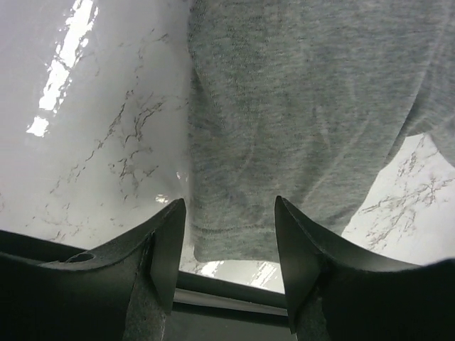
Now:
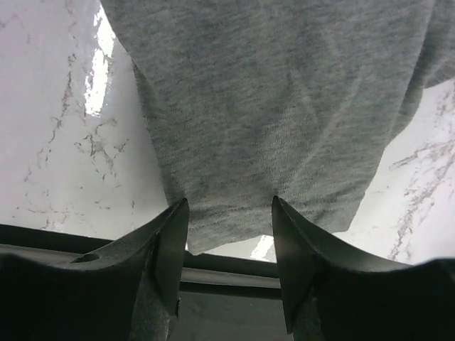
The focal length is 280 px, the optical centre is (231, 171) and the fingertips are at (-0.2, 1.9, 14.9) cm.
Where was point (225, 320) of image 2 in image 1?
out of view
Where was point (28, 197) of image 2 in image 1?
[48, 208]
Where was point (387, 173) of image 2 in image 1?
[356, 217]
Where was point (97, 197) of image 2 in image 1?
[114, 214]
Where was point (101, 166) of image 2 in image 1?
[126, 187]
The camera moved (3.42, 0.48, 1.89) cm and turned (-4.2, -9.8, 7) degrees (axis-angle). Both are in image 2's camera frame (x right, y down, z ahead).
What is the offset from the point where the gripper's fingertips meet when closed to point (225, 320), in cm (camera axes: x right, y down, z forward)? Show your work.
Match in image 1: out of view, so can't triangulate
Depth by eye ≈ 21.7 cm
Right of the camera ≈ -0.5 cm
Down from the camera ≈ 11.7 cm
Offset = (right, down, depth) − fingertips = (-0.5, 11.7, 21.7) − (-0.2, 1.9, 14.9) = (-0.3, 9.8, 6.8) cm
Is that point where the fingertips would close? no
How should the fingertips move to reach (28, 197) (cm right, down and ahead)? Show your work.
Match in image 1: (48, 208)
Lens distortion: small
With the camera's turn undone = (48, 208) rotated by (4.2, 9.8, -7) degrees = (115, 202)
Shift in x = 115 − 28 = 87 px
Pixels from centre = 115 − 231 = -116 px
Depth = (focal length × move right − pixels from centre × move ahead) ÷ shift = (280 × 3.42 − (-116) × 1.89) ÷ 87 = (957.6 − (-219.24)) ÷ 87 = 1176.84 ÷ 87 = 13.5 cm
Right of the camera = (x − centre x) × depth ÷ focal length = (28 − 231) × 13.5 ÷ 280 = -9.8 cm
Down from the camera = (y − centre y) × depth ÷ focal length = (197 − 171) × 13.5 ÷ 280 = 1.3 cm
Offset = (right, down, depth) − fingertips = (-9.8, 1.3, 13.5) − (-0.2, 1.9, 14.9) = (-9.6, -0.6, -1.4) cm
Is that point where the fingertips would close? no
